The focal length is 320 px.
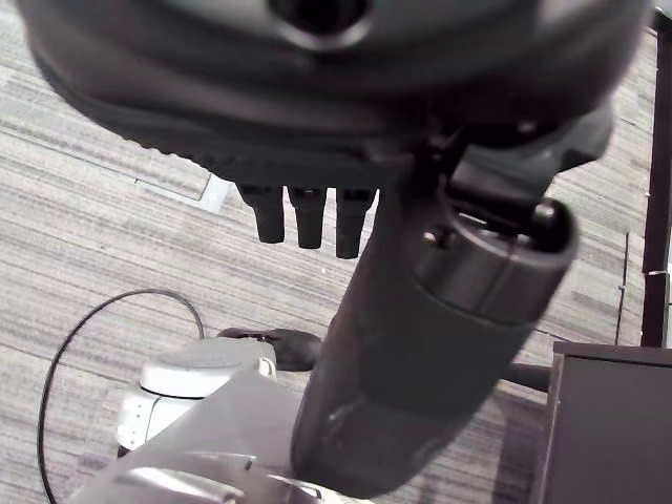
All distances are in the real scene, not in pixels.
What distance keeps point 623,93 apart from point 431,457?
4.253 ft

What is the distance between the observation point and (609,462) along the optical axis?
0.335 metres

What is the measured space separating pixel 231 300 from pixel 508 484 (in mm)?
672

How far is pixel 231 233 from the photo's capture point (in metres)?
0.594

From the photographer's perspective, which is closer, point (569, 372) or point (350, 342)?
point (350, 342)

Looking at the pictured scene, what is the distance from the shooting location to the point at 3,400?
1.590 feet

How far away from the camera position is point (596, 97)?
0.049 metres

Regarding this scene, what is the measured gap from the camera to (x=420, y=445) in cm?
9.4

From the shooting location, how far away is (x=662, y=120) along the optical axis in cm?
93.1

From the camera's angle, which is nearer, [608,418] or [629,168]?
[608,418]

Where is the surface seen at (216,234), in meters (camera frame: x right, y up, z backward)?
(-0.222, 0.055, -0.587)

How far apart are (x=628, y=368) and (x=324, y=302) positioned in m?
0.441

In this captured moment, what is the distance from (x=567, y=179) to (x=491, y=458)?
27.58 inches

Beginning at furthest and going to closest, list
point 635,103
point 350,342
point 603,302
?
point 635,103 > point 603,302 > point 350,342

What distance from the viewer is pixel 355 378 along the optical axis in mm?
88

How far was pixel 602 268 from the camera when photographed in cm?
80.8

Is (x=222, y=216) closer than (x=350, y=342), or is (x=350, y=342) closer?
(x=350, y=342)

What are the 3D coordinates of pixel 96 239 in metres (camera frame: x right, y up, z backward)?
(-0.411, 0.043, -0.544)

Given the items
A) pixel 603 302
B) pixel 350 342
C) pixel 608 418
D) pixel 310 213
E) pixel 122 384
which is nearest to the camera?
pixel 350 342

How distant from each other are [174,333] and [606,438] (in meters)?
0.611

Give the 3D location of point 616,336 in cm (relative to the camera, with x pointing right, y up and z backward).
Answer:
(69.7, -17.8, -79.0)

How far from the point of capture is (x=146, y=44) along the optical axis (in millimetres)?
45

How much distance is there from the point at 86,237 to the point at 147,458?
1.858ft
